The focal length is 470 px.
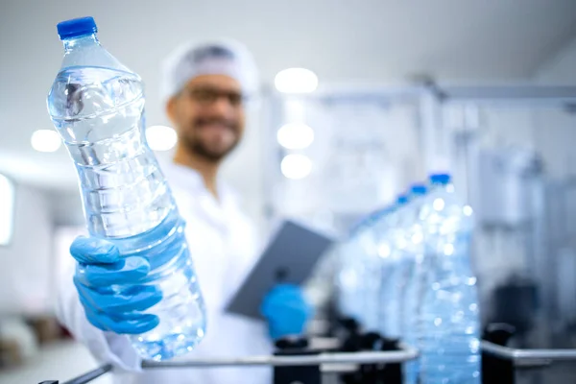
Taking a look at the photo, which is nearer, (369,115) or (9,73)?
(9,73)

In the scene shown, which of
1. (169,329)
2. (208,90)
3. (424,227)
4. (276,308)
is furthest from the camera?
(208,90)

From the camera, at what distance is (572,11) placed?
1.00m

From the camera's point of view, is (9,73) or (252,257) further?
(252,257)

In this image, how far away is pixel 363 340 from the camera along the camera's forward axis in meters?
1.02

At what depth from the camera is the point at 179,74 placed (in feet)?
5.42

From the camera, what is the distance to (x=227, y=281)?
1567 mm

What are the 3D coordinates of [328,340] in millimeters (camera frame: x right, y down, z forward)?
(129, 468, 1488)

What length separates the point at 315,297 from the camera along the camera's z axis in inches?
126

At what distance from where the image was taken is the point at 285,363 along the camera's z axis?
0.83 metres

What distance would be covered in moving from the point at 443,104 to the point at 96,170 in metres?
1.00

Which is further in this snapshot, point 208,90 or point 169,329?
point 208,90

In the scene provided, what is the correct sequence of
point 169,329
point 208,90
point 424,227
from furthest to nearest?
point 208,90 → point 424,227 → point 169,329

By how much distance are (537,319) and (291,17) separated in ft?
4.62

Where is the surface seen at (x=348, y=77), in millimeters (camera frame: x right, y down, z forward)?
(454, -854, 3508)

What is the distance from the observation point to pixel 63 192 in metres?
0.77

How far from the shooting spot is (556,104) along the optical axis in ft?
4.55

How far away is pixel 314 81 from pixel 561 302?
2.32m

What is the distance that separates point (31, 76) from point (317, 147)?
2.18 meters

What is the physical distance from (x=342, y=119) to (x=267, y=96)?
868 millimetres

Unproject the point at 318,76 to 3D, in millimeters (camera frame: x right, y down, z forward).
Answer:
(219, -837, 3408)

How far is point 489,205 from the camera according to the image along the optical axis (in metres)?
2.57

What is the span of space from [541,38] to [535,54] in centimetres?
21
